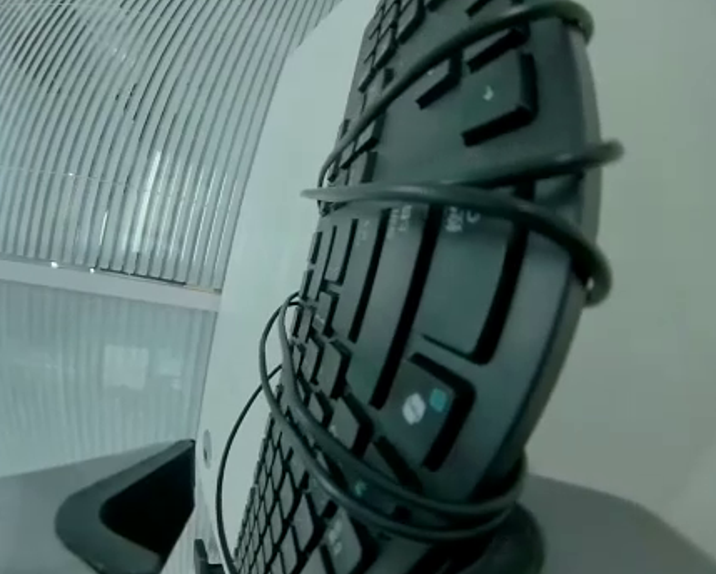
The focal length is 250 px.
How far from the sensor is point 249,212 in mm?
339

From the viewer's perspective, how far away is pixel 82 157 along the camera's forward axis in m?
0.221

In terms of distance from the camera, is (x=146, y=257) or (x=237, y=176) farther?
(x=237, y=176)

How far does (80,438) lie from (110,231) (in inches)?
15.32

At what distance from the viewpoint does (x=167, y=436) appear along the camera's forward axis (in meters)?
0.338

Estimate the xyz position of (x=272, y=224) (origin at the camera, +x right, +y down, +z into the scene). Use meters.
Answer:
(-0.088, -0.068, 0.255)

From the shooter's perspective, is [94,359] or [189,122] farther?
[189,122]

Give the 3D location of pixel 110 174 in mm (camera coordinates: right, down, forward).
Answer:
(-362, -191, 256)

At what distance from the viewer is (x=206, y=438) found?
318 millimetres

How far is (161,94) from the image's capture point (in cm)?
28.6

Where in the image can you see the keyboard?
[423, 302]

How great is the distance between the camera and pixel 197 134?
0.338m

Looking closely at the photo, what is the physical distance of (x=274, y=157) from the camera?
0.295 metres

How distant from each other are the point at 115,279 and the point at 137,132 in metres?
0.244

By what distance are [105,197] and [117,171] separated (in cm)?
4.7

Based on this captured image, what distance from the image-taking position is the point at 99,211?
0.250 metres

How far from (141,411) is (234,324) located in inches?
10.94

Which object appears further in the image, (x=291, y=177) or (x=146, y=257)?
(x=146, y=257)
